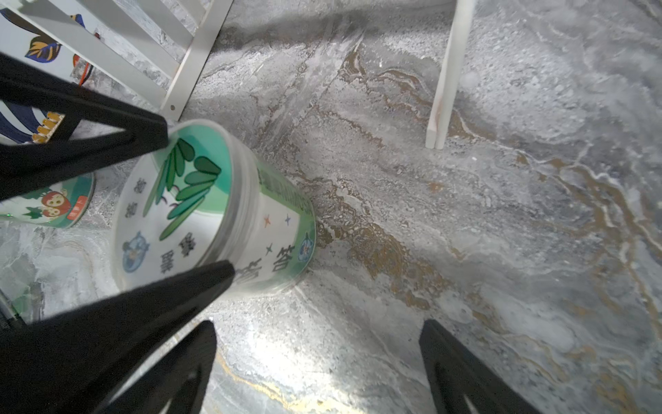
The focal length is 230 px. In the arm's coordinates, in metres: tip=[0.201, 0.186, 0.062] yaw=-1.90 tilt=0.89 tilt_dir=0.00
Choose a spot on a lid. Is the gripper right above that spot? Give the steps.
Lid: pixel (171, 207)
Spot straight below the gripper: (355, 322)
Error right in the picture ≈ -0.062 m
Error up in the picture ≈ 0.049 m
Picture right, in the arm's axes = (cos(yaw), sin(yaw)) = (cos(-1.90), sin(-1.90)) = (-0.323, -0.946)
Picture up, in the arm's axes = (-sin(yaw), cos(yaw)) = (0.946, -0.323)
Move = error right * picture right + error up * picture up = -0.062 * (-0.323, -0.946) + 0.049 * (0.946, -0.323) = (0.066, 0.043) m
Goal = tip + move = (0.201, 0.186) + (0.066, 0.043) = (0.267, 0.229) m
Length of the move = sqrt(0.066^2 + 0.043^2) = 0.079 m
Lined up (within 0.02 m)? 0.079 >= 0.02, so no
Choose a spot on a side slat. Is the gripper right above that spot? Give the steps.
Side slat: pixel (146, 88)
Spot straight below the gripper: (355, 322)
Error right in the picture ≈ -0.214 m
Error up in the picture ≈ 0.211 m
Picture right, in the arm's axes = (cos(yaw), sin(yaw)) = (cos(-1.90), sin(-1.90)) = (-0.323, -0.946)
Picture up, in the arm's axes = (-sin(yaw), cos(yaw)) = (0.946, -0.323)
Move = error right * picture right + error up * picture up = -0.214 * (-0.323, -0.946) + 0.211 * (0.946, -0.323) = (0.269, 0.134) m
Goal = tip + move = (0.201, 0.186) + (0.269, 0.134) = (0.470, 0.320) m
Length of the move = sqrt(0.269^2 + 0.134^2) = 0.301 m
Lined up (within 0.02 m)? 0.301 >= 0.02, so no
